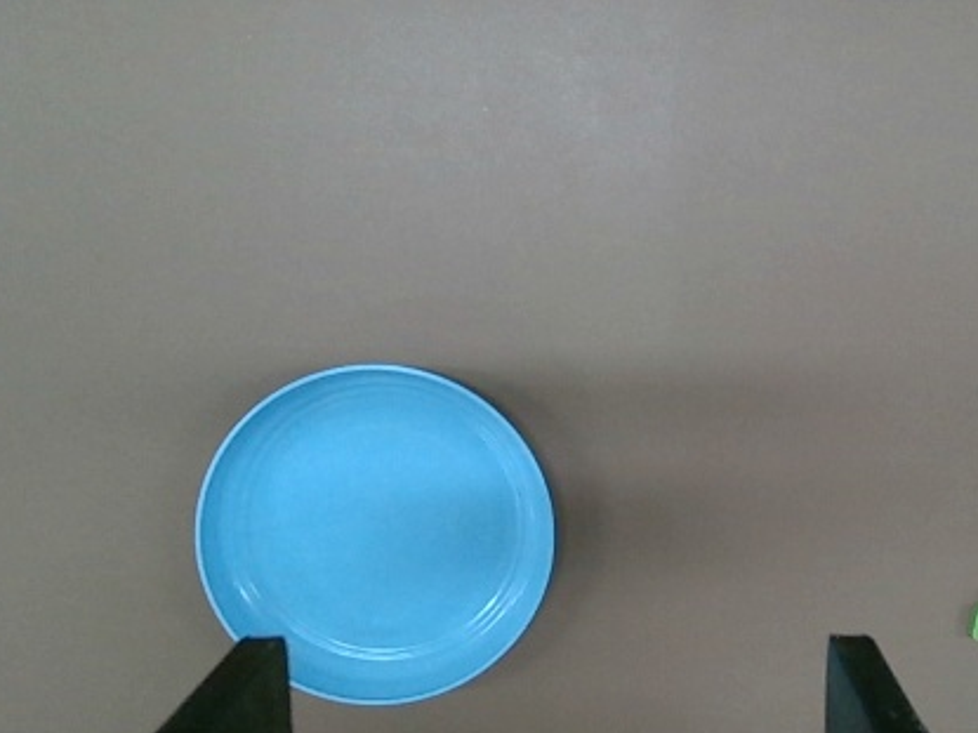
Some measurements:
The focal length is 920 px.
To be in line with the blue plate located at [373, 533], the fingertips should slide thirteen centimetres to the left.
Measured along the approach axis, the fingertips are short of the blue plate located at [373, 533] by thirty-six centimetres.
